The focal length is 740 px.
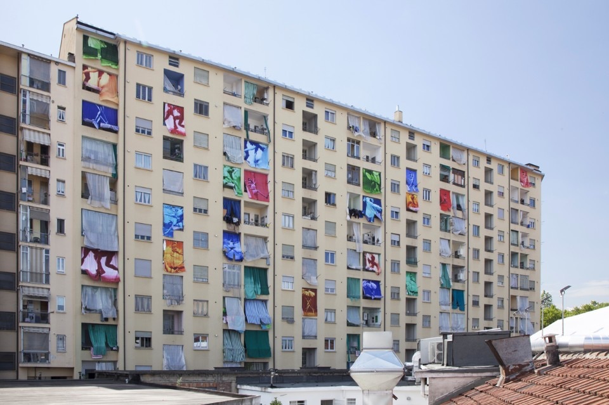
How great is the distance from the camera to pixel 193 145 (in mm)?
59469

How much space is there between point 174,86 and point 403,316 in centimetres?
3156

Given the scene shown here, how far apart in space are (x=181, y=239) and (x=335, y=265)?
16.2 m

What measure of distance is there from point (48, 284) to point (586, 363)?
140 feet

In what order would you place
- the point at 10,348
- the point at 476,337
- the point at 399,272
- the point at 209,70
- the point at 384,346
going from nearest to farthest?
the point at 384,346
the point at 476,337
the point at 10,348
the point at 209,70
the point at 399,272

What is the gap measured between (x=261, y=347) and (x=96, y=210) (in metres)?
17.4

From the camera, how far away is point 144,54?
57969mm

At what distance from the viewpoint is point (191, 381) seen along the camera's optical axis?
5059 centimetres

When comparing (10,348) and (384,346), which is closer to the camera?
(384,346)

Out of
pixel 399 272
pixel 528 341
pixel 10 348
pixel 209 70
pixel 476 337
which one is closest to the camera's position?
pixel 528 341

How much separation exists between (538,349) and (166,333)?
1552 inches

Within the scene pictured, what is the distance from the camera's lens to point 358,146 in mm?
72125

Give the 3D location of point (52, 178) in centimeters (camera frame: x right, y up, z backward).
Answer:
(-1768, 169, -5231)

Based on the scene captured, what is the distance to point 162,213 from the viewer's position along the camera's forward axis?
57.0 meters

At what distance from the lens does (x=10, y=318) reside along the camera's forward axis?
4972 centimetres

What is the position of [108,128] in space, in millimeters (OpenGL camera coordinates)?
(-14549, 5518, -55344)

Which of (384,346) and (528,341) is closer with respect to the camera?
(384,346)

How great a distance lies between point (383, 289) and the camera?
234 feet

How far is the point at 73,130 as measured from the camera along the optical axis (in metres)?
53.6

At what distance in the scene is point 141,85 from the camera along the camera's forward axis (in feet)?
188

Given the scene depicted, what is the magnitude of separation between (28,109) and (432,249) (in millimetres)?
42523

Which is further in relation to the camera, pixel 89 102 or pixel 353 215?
pixel 353 215

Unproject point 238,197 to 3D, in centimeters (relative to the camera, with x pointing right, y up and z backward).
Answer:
(-547, 42, -6144)
